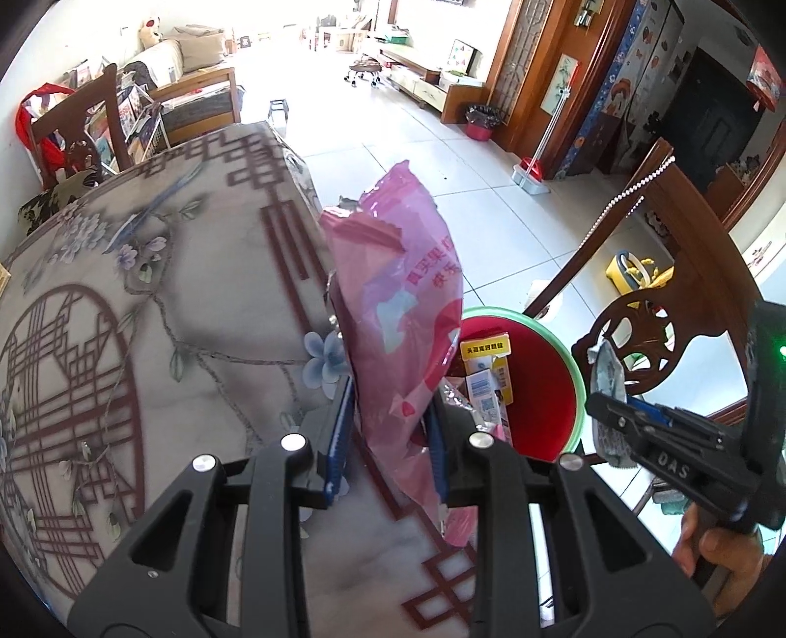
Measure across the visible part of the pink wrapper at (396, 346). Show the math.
Real size: about 3.6 cm
Edge pixels: (348, 357), (458, 333)
Apparent size = sqrt((458 - 348)^2 + (357 - 333)^2) = 113 px
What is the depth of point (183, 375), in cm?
21.9
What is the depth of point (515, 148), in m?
1.96
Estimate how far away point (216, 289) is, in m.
0.27
